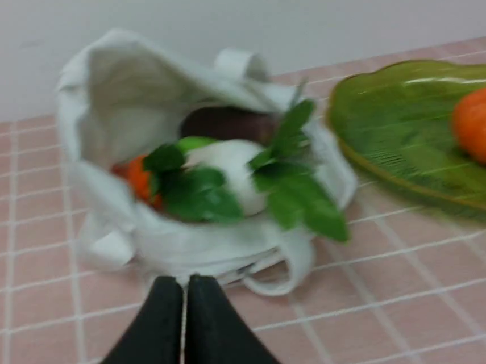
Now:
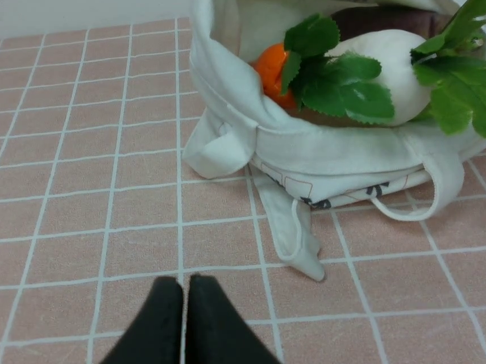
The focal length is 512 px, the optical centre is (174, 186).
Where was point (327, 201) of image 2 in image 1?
hidden
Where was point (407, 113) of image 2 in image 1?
[254, 208]
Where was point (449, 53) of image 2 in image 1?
[278, 161]
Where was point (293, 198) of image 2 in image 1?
hidden
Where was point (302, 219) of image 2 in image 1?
hidden
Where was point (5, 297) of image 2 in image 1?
out of view
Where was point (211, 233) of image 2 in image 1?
[105, 324]
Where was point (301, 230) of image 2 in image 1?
hidden
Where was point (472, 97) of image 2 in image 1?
[301, 197]
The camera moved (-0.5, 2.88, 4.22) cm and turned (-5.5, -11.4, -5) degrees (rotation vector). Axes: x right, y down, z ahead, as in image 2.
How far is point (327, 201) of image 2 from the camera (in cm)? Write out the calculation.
Match in image 1: hidden, so can't triangulate
Estimated depth ≈ 31.3 cm
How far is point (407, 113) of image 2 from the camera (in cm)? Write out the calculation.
Match in image 1: (254, 208)
Lens distortion: small
Corrected for the turn = (254, 208) rotated by (5.5, 11.4, 5) degrees = (363, 170)
Shift in y = 170 - 113 = 57 px
Pixels from centre = 170 - 186 = -16 px
Depth = (focal length · move down - pixels from centre · move ahead) / shift = (512 · 2.88 - (-16) · 4.22) / 57 = (1474.56 - (-67.52)) / 57 = 1542.08 / 57 = 27.1 cm
